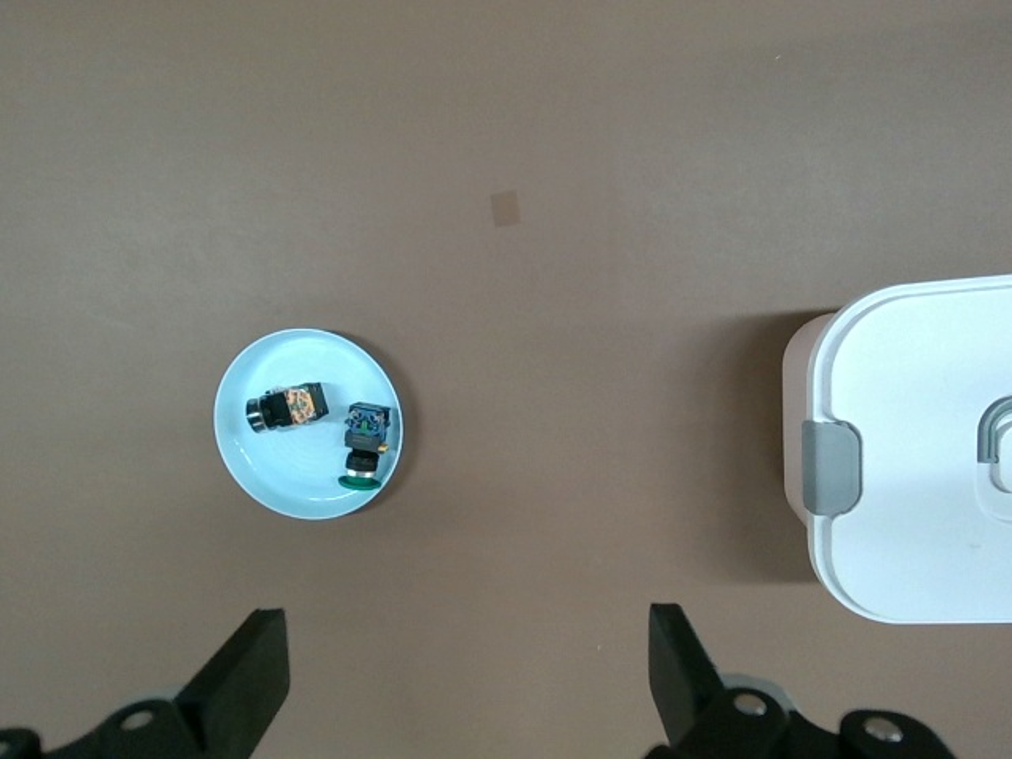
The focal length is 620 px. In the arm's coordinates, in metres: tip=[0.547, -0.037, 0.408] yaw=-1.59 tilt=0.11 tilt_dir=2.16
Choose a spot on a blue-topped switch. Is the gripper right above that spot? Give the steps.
Blue-topped switch: pixel (366, 438)
Where the gripper would land: (539, 385)
Offset right in the image: about -0.158 m
Offset up in the image: about -0.042 m
Image right, in the arm's axes = (cos(yaw), sin(yaw)) = (cos(-1.59), sin(-1.59)) = (-0.019, -1.000)
Image up, in the arm's axes = (-sin(yaw), cos(yaw)) = (1.000, -0.019)
Move = offset right * image right + offset up * image up = -0.158 * (-0.019, -1.000) + (-0.042) * (1.000, -0.019) = (-0.039, 0.159) m
Goal = tip + move = (0.547, -0.037) + (-0.039, 0.159) = (0.508, 0.122) m
Length of the move = sqrt((-0.039)^2 + 0.159^2) = 0.164 m
Lined up (within 0.02 m)? 0.164 >= 0.02, so no
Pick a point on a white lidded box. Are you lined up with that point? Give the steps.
White lidded box: pixel (932, 445)
Where the gripper would land: (539, 385)
Offset right in the image: about 0.267 m
Offset up in the image: about -0.020 m
Image right, in the arm's axes = (cos(yaw), sin(yaw)) = (cos(-1.59), sin(-1.59)) = (-0.019, -1.000)
Image up, in the arm's axes = (-sin(yaw), cos(yaw)) = (1.000, -0.019)
Move = offset right * image right + offset up * image up = 0.267 * (-0.019, -1.000) + (-0.020) * (1.000, -0.019) = (-0.025, -0.267) m
Goal = tip + move = (0.547, -0.037) + (-0.025, -0.267) = (0.522, -0.304) m
Length of the move = sqrt((-0.025)^2 + (-0.267)^2) = 0.268 m
Lined up (within 0.02 m)? 0.268 >= 0.02, so no
